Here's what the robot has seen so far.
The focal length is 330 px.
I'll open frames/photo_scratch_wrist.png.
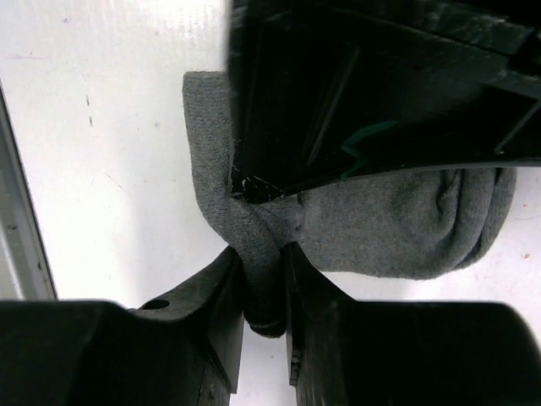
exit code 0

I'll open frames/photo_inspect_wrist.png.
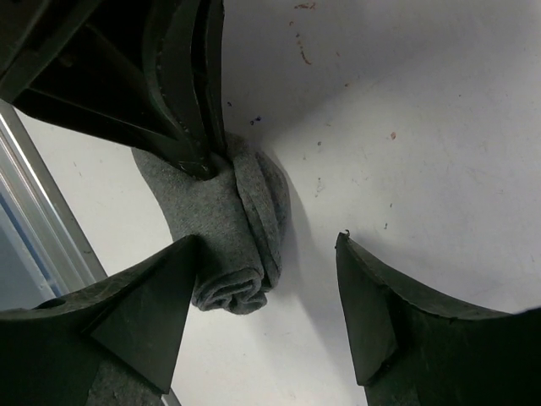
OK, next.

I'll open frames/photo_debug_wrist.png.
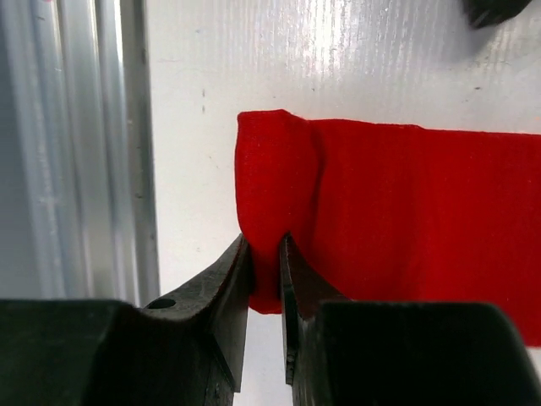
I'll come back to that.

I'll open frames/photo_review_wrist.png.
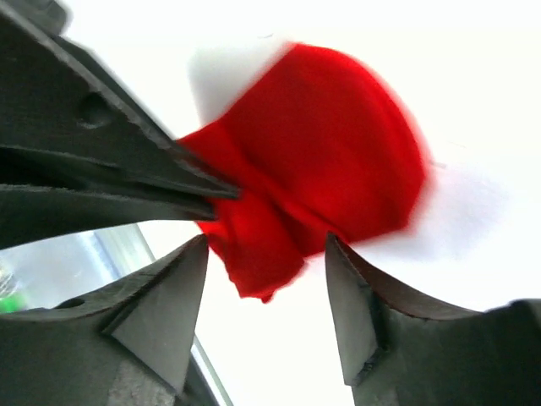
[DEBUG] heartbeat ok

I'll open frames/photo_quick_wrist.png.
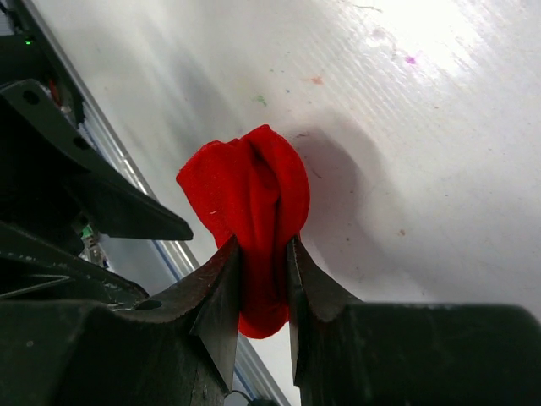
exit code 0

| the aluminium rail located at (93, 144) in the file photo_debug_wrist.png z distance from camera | 19.7 cm |
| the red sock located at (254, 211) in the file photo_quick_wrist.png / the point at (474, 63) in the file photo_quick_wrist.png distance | 8.4 cm |
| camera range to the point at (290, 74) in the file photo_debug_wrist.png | 14.8 cm |
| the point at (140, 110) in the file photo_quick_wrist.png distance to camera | 29.0 cm |
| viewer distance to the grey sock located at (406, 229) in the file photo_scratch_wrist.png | 15.0 cm |
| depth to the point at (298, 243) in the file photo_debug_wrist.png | 13.9 cm |
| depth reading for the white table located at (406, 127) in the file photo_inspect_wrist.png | 13.0 cm |
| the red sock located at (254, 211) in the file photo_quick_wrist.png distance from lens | 12.3 cm |
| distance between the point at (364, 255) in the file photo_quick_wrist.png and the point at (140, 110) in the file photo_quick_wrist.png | 23.3 cm |
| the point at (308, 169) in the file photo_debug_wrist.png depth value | 13.3 cm |
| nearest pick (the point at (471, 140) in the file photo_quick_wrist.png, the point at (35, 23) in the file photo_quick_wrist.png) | the point at (471, 140) in the file photo_quick_wrist.png |
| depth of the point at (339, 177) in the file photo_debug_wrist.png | 13.8 cm |
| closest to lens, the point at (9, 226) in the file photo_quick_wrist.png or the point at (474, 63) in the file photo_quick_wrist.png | the point at (474, 63) in the file photo_quick_wrist.png |
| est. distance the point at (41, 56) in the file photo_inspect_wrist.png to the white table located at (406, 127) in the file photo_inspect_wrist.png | 11.8 cm |
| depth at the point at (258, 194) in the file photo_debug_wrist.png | 13.1 cm |
